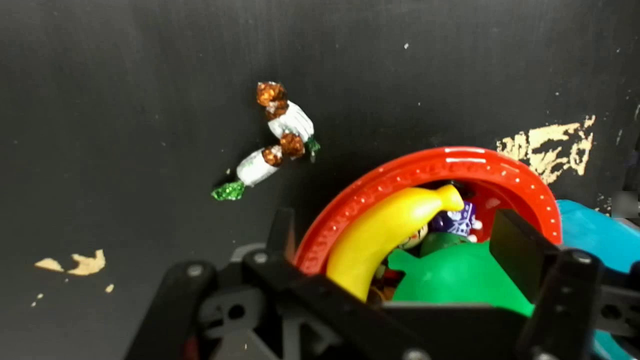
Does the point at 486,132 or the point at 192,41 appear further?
the point at 486,132

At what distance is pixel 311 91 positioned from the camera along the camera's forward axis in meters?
0.22

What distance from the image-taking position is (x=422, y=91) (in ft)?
0.75

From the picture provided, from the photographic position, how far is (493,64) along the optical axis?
0.751 feet

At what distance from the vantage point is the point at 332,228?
0.20 metres

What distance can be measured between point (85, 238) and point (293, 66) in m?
0.17

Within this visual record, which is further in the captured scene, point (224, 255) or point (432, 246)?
point (224, 255)

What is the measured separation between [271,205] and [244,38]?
104 mm

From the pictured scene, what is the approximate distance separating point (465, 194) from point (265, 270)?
0.558 ft

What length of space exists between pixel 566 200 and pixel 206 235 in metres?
0.27

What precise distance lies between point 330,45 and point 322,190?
0.09 m

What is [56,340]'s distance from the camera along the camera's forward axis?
26.0cm

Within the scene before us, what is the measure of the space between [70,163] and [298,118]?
132 mm

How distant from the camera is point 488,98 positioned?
238mm

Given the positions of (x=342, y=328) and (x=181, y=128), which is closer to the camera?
(x=342, y=328)

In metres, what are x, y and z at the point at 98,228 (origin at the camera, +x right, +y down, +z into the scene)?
(-0.140, 0.030, 0.229)

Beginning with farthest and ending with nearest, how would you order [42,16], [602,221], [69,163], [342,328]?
[602,221] → [69,163] → [42,16] → [342,328]

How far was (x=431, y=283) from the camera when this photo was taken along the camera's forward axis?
0.607 feet

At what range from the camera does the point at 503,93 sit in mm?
239

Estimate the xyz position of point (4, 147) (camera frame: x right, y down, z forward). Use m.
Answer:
(-0.172, -0.018, 0.199)

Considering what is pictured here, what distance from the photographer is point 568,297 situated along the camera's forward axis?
0.295 ft

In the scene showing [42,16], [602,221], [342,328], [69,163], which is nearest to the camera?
[342,328]

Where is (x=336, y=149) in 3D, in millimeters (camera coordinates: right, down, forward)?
(9, -20, 234)
